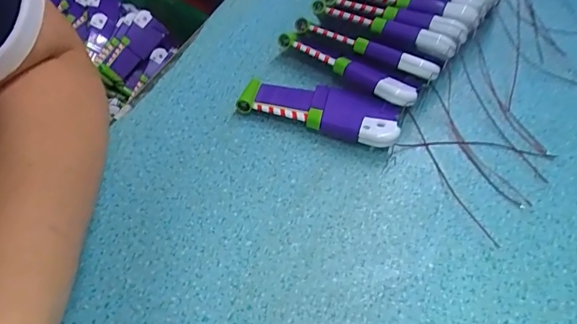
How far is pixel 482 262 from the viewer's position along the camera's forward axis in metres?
0.28

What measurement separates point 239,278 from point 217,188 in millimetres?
66

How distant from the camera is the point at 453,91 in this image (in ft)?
1.21

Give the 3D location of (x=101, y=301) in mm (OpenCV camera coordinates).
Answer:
(-109, 81, 256)

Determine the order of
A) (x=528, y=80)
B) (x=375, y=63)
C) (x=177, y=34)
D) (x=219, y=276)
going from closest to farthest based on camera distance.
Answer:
1. (x=219, y=276)
2. (x=375, y=63)
3. (x=528, y=80)
4. (x=177, y=34)

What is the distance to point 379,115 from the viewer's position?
0.32 m

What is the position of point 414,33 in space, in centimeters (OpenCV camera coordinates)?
(9.8, -9.9, 33.9)

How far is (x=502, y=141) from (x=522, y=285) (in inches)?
4.47

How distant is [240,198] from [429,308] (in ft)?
0.45

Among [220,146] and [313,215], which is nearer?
[313,215]

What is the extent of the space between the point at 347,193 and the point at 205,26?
0.21 m

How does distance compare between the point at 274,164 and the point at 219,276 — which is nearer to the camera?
the point at 219,276

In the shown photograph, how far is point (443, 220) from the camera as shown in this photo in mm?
293

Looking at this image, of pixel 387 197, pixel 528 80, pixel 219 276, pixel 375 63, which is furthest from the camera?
pixel 528 80

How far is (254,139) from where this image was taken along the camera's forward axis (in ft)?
1.07

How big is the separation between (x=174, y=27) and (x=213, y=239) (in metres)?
0.61

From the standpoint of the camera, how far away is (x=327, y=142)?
1.073 feet

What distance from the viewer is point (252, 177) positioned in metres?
0.31

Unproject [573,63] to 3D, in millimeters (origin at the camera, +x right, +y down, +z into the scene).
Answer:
(257, -89, 394)

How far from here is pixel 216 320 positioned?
25.2 cm

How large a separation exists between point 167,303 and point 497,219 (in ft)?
0.72

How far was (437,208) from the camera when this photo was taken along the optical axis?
11.72 inches

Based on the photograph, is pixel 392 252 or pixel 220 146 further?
pixel 220 146
